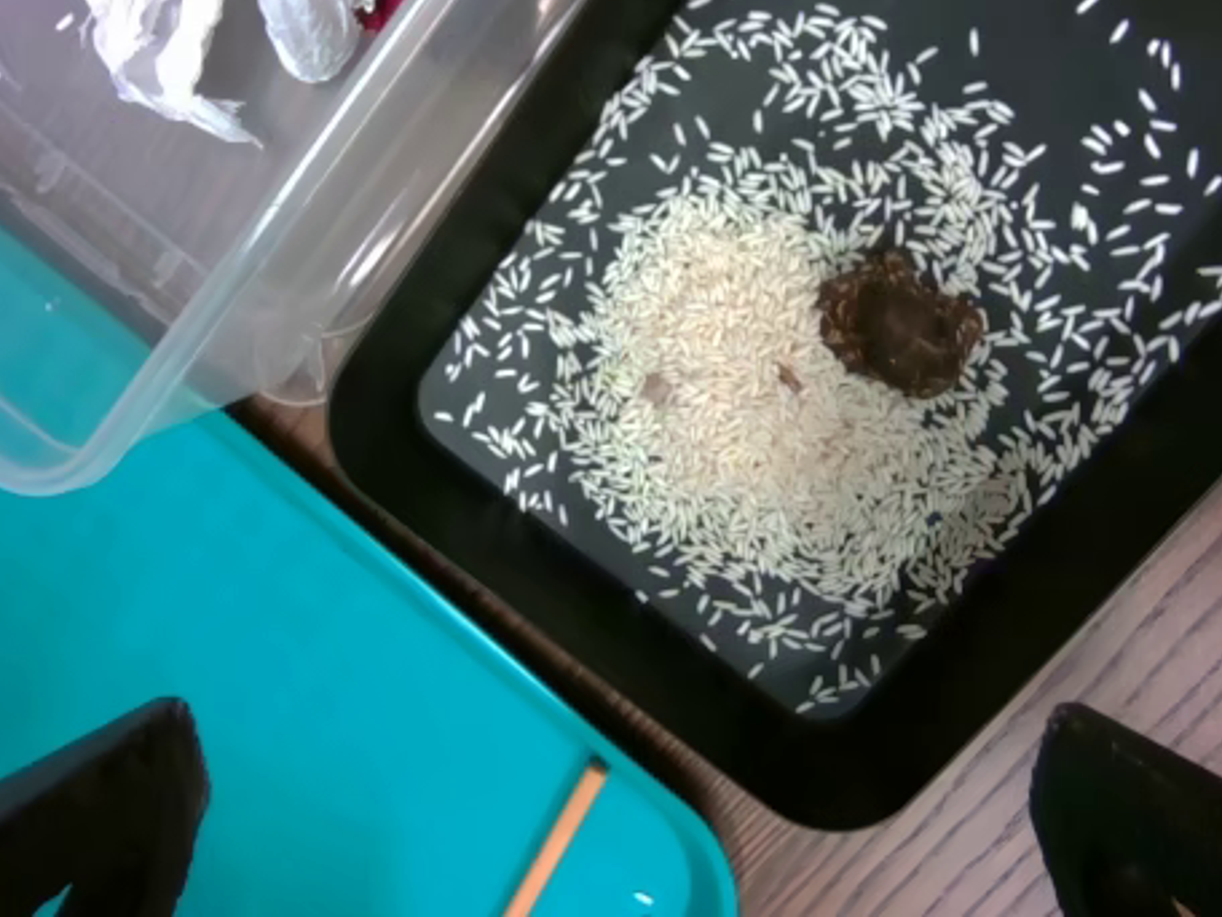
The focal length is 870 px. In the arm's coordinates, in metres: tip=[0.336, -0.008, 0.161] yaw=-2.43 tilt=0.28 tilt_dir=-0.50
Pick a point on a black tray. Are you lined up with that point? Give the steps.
Black tray: pixel (840, 770)
Where the gripper would land: (673, 457)
Offset right in the picture ~ 0.051 m
Offset up in the picture ~ -0.093 m
Picture right, in the arm's axes = (cos(yaw), sin(yaw)) = (cos(-2.43), sin(-2.43)) = (-0.757, -0.653)
Picture up, in the arm's axes = (-sin(yaw), cos(yaw)) = (0.653, -0.757)
Move = offset right * picture right + offset up * picture up = 0.051 * (-0.757, -0.653) + (-0.093) * (0.653, -0.757) = (-0.099, 0.037) m
New position = tip + move = (0.336, -0.008) + (-0.099, 0.037) = (0.237, 0.029) m
Length of the move = sqrt((-0.099)**2 + 0.037**2) = 0.106 m
Lined up (within 0.02 m)? 0.106 >= 0.02, so no
